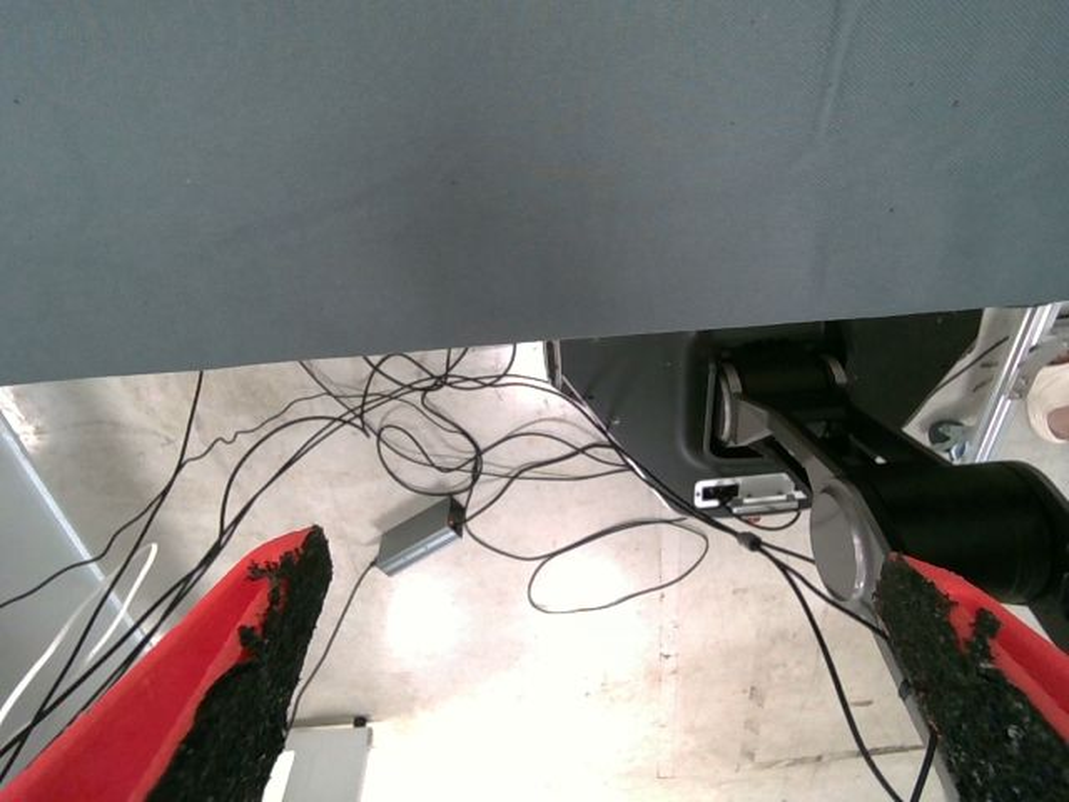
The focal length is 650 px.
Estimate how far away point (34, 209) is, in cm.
22.0
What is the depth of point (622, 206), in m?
0.230
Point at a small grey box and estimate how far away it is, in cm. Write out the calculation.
Pixel: (431, 527)
Endpoints: (376, 559), (463, 511)
Apparent span = sqrt((463 - 376)^2 + (559 - 511)^2) = 99 px
Physical span ≈ 22.0 cm
Depth = focal length * physical span / apparent span = 650 * 22.0 / 99 = 144.4 cm
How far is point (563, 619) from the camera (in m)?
1.649
